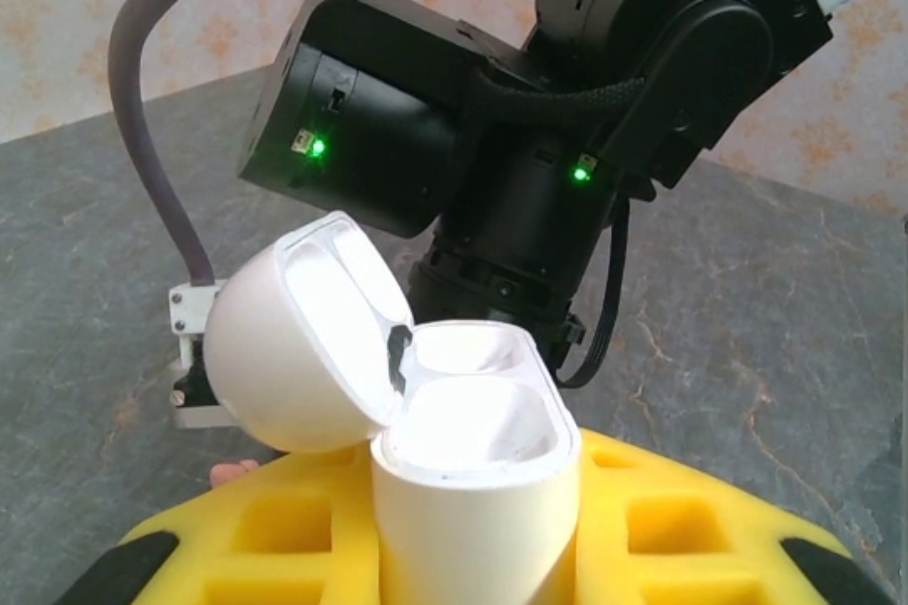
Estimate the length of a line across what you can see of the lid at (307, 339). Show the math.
Physical size ≈ 2.0 cm
Endpoints: (253, 258), (371, 435)
Apparent size = √((371 - 253)² + (435 - 258)²) = 213 px
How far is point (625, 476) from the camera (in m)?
0.072
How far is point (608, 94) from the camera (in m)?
0.184
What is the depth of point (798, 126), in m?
0.688
